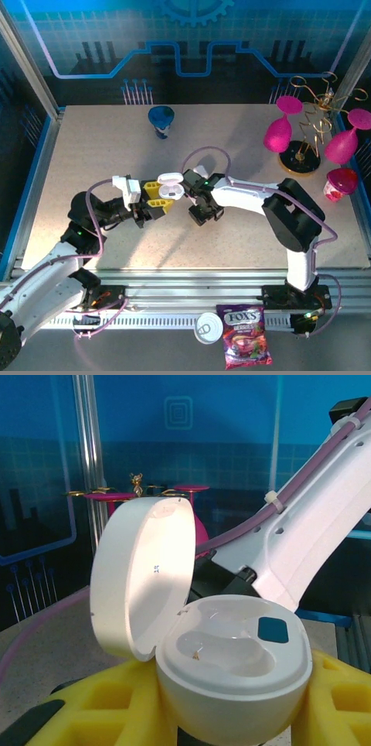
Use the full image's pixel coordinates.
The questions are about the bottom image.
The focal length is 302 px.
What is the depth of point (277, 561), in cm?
19.5
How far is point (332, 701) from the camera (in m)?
0.06
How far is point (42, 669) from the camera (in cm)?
53.5
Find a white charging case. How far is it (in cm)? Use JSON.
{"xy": [233, 676], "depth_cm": 6.3}
